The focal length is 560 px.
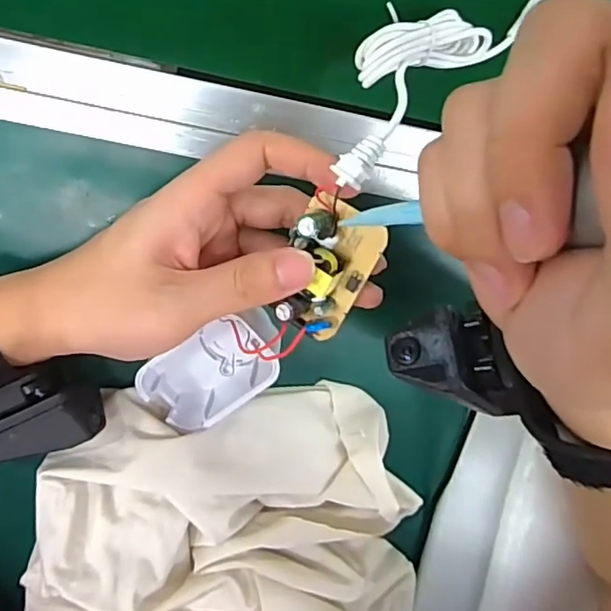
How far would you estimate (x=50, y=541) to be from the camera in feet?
0.867

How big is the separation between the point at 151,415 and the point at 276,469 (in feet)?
0.229

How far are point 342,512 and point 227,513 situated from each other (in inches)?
2.66

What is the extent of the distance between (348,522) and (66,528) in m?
0.144

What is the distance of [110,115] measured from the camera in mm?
269

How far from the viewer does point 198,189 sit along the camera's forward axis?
0.728 ft

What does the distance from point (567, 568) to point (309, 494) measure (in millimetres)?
151

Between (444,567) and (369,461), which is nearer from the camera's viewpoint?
(369,461)

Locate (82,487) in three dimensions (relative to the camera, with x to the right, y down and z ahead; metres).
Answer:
(-0.111, 0.087, 0.280)

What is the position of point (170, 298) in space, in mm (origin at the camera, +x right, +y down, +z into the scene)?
(-53, -4, 215)

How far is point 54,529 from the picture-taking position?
0.873ft

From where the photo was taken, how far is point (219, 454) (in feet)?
0.955

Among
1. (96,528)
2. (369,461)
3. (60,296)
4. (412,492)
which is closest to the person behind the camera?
(60,296)

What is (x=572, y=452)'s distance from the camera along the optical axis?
0.652 feet

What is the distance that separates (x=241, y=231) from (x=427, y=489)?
0.654ft

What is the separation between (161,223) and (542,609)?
301 mm

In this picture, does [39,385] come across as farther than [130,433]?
No

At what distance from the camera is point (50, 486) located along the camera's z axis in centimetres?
27.4

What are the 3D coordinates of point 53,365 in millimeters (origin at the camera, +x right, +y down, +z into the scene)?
(-123, 28, 266)

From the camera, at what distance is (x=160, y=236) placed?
21.8 centimetres

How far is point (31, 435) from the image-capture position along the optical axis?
0.847 ft

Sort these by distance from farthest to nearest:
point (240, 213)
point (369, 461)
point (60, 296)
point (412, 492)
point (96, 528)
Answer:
point (412, 492), point (369, 461), point (96, 528), point (240, 213), point (60, 296)

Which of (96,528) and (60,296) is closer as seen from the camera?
(60,296)
